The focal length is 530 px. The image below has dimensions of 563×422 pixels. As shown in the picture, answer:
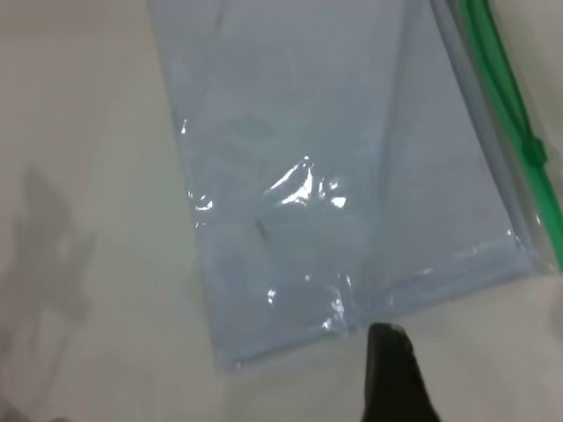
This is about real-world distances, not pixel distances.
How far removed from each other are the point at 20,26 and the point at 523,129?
49.4 centimetres

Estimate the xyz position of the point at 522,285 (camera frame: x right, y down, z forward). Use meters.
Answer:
(0.112, 0.032, 0.246)

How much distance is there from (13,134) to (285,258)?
1.138 feet

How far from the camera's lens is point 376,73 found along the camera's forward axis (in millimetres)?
299

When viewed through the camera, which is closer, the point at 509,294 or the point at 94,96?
the point at 509,294

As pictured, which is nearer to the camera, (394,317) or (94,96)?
(394,317)

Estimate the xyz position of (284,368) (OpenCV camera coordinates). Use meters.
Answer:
(0.005, 0.092, 0.323)

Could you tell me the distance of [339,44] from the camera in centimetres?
31.5

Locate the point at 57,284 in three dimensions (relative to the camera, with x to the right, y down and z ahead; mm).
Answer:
(-191, 60, 471)

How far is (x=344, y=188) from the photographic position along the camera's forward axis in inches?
12.04

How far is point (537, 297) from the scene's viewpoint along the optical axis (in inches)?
9.50

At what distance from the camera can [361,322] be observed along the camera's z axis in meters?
0.294

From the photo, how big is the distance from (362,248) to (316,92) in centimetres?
9.9

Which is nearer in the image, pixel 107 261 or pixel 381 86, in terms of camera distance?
pixel 381 86

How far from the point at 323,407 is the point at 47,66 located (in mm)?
398

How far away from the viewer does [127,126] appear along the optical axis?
0.429 m

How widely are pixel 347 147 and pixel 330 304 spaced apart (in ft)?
0.298

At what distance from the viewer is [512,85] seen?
0.254 meters

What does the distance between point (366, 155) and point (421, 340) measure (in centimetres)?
10.4

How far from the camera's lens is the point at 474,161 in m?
0.263

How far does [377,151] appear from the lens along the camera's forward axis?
295mm
